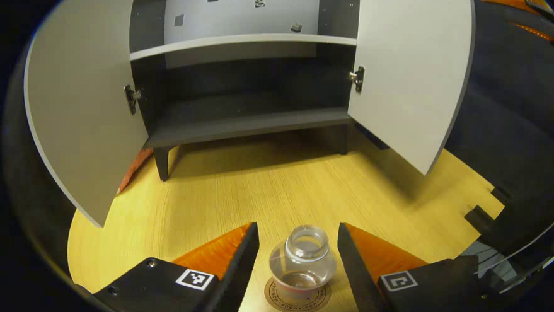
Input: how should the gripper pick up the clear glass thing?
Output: close the fingers gently around its sides and keep it upright so it doesn't slip or crack.
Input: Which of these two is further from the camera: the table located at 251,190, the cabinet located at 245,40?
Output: the table
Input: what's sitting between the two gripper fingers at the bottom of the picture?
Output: a small clear glass bottle or jar
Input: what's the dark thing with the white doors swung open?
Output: it's a small cabinet with a shelf inside.
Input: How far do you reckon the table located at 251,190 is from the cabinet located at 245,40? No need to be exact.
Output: 33 cm
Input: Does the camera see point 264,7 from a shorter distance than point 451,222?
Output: no
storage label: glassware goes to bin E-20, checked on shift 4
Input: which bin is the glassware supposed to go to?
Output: the glassware goes to bin E-20.
